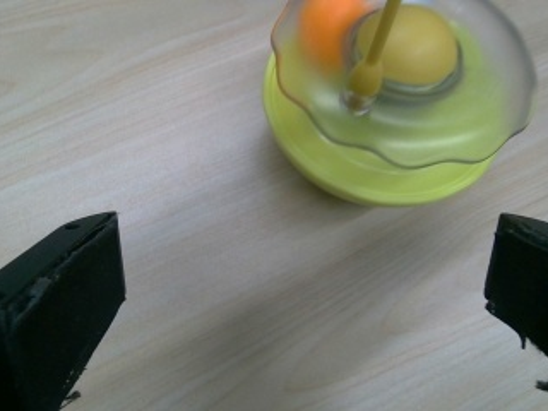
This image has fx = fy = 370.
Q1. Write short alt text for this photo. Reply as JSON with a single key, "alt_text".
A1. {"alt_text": "A clear wavy-edged bowl holding an orange and a yellow object, on a green base on a pale wooden surface, with dark gripper fingers at either side."}

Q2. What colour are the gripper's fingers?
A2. The gripper's fingers are black.

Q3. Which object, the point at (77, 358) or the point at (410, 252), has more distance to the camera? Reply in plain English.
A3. The point at (410, 252) is the farther one.

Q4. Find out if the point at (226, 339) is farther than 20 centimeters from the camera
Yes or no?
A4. No

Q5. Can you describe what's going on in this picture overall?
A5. A robot's or hand-held gripper's camera looks down at a pale wood-grain surface. Near the top is a see-through bowl with a wavy rim, with rounded objects and a thin stick-like handle in it, resting on or over a round base. Two dark gripper fingers reach in from the left and right edges, and nothing is held between them.

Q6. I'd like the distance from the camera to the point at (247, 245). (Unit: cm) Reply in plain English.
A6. Roughly 15.2 centimeters.

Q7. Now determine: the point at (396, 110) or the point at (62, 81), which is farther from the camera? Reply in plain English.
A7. That's the point at (62, 81).

